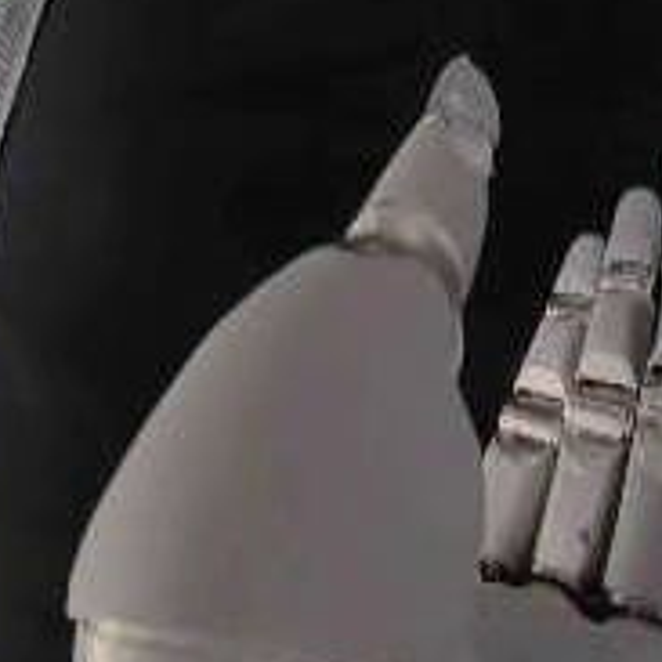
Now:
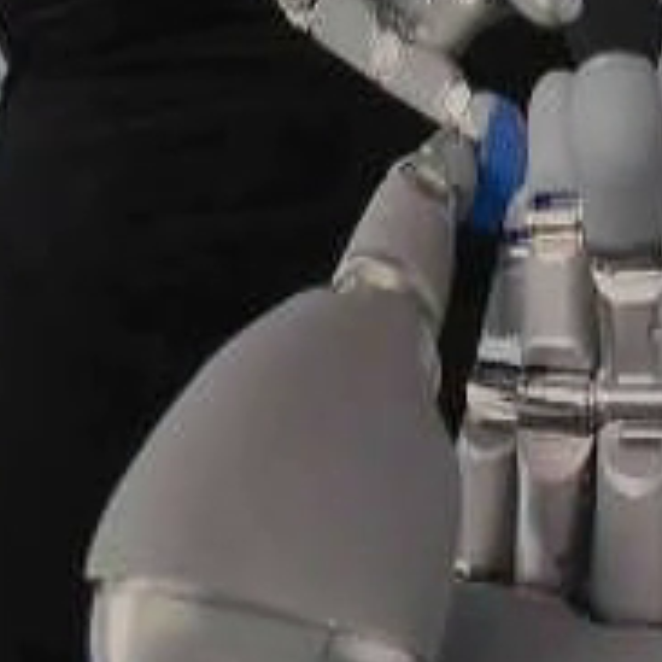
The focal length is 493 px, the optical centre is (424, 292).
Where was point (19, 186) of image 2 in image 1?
[94, 37]
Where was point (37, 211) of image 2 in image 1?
[115, 51]
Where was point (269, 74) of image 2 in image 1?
out of view
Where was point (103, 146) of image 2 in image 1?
out of view
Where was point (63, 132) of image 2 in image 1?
out of view
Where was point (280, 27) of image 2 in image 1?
out of view
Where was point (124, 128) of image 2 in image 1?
out of view
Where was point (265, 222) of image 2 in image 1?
out of view
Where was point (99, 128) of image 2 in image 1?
out of view
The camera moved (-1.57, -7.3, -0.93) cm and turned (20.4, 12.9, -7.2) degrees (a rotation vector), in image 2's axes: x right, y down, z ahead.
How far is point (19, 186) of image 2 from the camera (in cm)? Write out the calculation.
Match in image 1: (94, 37)
Lens distortion: too large to triangulate
Estimated depth ≈ 102.1 cm
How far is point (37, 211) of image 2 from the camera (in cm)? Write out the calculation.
Match in image 1: (115, 51)
Lens distortion: too large to triangulate
Estimated depth ≈ 96.2 cm
